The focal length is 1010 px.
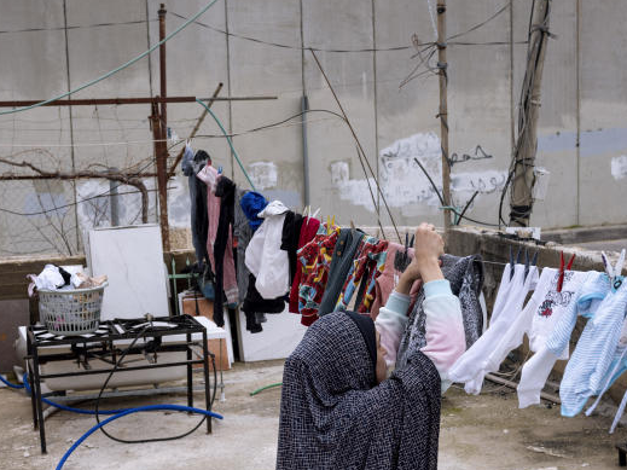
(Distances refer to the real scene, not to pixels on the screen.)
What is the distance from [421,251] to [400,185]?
1451cm

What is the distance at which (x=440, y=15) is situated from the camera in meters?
9.88

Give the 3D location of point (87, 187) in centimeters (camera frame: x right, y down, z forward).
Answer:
(-344, -71, 1552)

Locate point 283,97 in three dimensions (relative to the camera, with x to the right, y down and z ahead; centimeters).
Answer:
(-48, -221, 1637)

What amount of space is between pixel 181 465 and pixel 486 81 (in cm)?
1210

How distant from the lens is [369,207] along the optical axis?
56.9ft

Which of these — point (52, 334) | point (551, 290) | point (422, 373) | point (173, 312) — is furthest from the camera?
point (173, 312)

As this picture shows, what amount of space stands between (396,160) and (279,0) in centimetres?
326

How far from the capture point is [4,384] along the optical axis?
9.46 meters

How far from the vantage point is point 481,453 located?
696 centimetres

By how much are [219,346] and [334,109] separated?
25.6 feet

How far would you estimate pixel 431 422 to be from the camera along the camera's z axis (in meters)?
2.69

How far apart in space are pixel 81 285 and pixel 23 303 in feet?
6.88

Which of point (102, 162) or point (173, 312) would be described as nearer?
point (173, 312)

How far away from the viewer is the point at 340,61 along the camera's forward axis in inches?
654

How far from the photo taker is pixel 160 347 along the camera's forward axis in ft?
27.8

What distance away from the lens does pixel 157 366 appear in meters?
8.73

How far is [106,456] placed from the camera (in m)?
7.26

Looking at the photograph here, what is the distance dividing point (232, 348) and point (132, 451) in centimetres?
300

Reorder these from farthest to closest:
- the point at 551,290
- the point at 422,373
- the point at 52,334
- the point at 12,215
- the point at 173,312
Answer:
the point at 12,215
the point at 173,312
the point at 52,334
the point at 551,290
the point at 422,373

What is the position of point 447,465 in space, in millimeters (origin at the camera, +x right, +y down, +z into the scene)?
(900, 1548, 6705)

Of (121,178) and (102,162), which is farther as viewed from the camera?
(102,162)
